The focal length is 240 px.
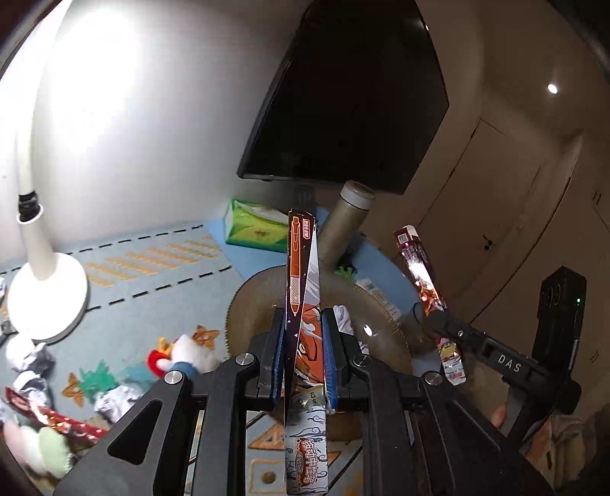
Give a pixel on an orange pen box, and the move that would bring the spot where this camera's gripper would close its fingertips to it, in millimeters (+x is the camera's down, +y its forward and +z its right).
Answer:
(305, 305), offset (-10, -17, 2)

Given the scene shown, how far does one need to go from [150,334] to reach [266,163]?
0.301 m

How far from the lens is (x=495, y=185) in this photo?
1.561m

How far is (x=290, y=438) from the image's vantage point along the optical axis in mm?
74

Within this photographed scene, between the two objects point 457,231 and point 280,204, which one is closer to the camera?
point 280,204

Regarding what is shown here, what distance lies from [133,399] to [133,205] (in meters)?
0.301

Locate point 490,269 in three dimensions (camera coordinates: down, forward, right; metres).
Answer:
(0.141, 1.742, 1.838)

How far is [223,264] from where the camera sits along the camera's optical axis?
400mm

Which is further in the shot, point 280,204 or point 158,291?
point 280,204

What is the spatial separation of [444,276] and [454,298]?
27.7cm

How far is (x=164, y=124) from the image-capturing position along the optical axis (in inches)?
10.56

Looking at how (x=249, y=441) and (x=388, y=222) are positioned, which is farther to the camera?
(x=388, y=222)

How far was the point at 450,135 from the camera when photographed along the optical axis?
126.9cm

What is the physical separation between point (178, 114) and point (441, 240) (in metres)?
2.340

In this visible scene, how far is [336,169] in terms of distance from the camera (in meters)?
0.487

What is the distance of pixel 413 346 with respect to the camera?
40.0 centimetres

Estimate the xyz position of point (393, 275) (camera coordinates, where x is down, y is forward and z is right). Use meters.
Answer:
(0.048, 0.527, 0.216)

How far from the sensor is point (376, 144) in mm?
533
